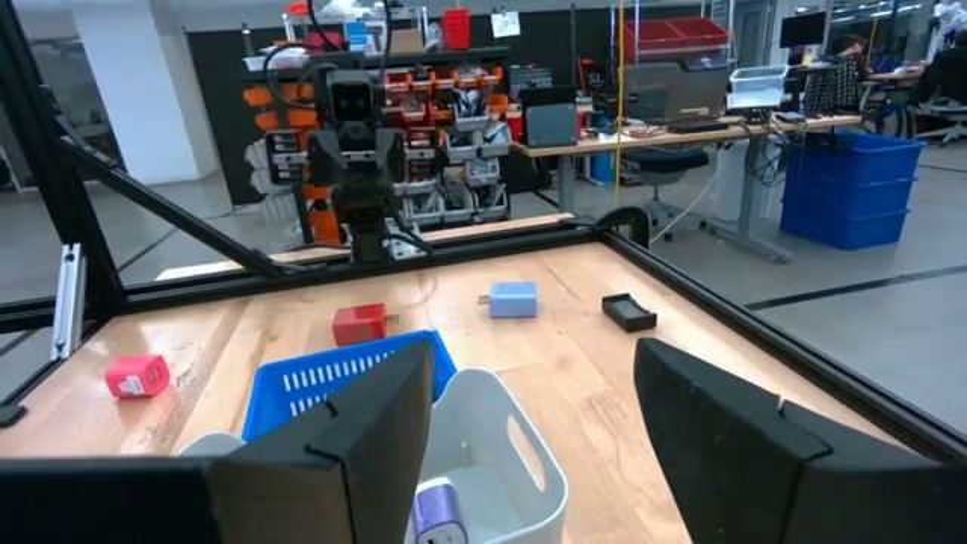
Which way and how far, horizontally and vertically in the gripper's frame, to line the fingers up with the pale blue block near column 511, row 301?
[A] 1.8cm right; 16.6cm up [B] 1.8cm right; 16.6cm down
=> [B] 1.8cm right; 16.6cm down
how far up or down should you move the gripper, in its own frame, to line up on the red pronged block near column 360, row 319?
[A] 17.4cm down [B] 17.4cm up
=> [A] 17.4cm down
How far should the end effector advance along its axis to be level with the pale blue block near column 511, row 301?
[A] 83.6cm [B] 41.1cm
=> [B] 41.1cm
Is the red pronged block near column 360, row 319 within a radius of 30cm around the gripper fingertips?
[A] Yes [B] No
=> [B] No
